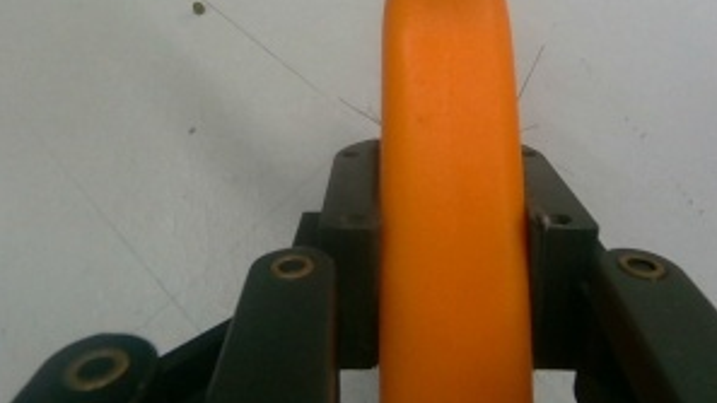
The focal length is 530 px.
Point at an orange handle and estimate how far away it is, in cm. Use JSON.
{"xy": [455, 257], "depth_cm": 7.7}
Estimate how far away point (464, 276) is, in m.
0.076
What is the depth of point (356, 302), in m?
0.077
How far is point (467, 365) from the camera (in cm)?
7.2
